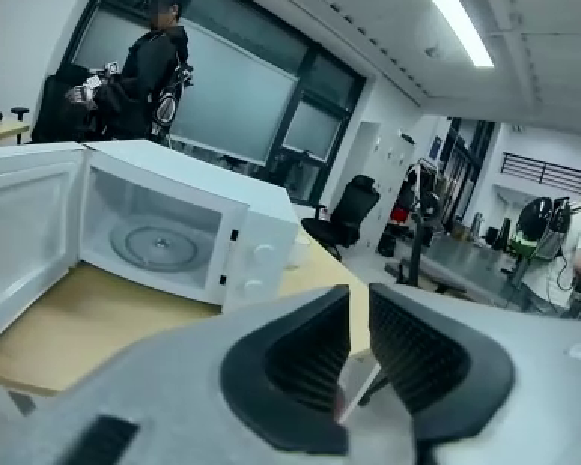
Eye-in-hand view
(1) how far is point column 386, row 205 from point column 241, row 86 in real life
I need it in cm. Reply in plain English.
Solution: Measured point to point, point column 241, row 86 and point column 386, row 205 are 250.9 cm apart.
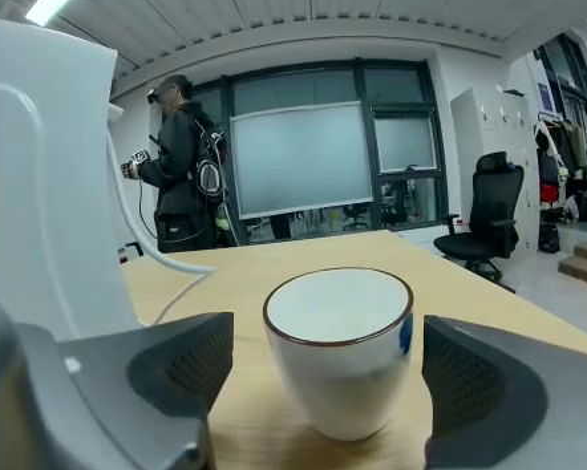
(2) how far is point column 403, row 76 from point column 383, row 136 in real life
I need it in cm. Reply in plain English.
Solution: Measured point to point, point column 383, row 136 and point column 403, row 76 are 93.2 cm apart.
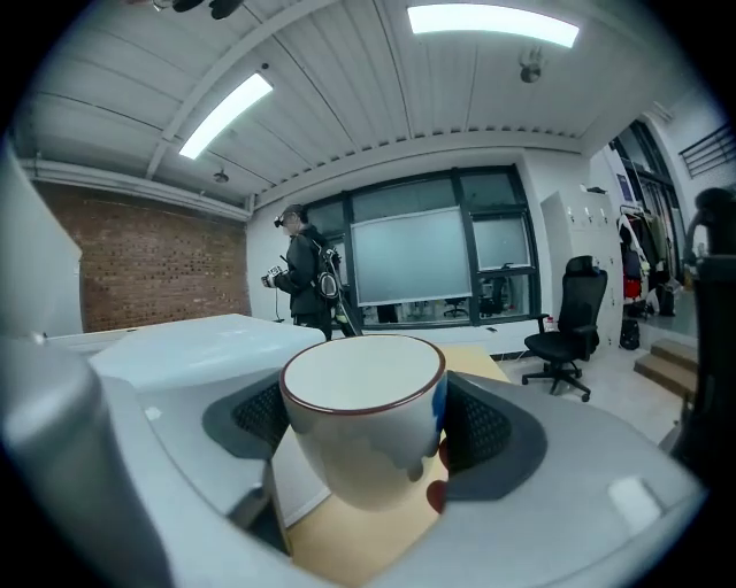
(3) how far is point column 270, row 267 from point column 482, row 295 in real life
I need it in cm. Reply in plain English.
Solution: Measured point to point, point column 482, row 295 and point column 270, row 267 are 327.6 cm apart.
